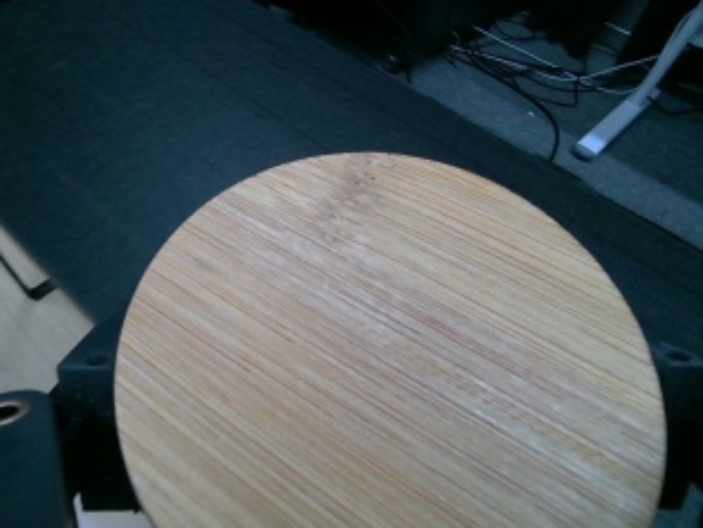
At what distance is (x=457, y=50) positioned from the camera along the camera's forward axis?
190.8cm

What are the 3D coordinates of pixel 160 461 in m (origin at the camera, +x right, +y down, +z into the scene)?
(-0.024, 0.025, 0.059)

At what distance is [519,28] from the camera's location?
208.1 cm

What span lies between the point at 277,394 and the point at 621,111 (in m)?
1.99

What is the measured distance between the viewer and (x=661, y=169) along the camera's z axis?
164.7cm

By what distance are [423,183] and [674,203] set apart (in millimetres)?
1773

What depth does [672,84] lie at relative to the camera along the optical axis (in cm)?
195.4

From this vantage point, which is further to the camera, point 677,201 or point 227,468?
point 677,201

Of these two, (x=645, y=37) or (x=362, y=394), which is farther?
(x=645, y=37)

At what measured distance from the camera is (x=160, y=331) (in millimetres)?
68

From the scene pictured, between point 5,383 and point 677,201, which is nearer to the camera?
point 5,383

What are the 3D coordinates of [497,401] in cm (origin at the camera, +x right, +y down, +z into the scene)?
(1.9, 1.8, 6.6)

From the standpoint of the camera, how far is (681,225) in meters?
1.50

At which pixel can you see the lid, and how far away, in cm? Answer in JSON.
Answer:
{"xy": [387, 356], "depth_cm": 6.8}

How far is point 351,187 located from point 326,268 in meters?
0.02

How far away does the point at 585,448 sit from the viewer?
0.06 m

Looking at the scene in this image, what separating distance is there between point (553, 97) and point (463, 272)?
77.23 inches

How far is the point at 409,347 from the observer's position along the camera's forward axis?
6.9 cm
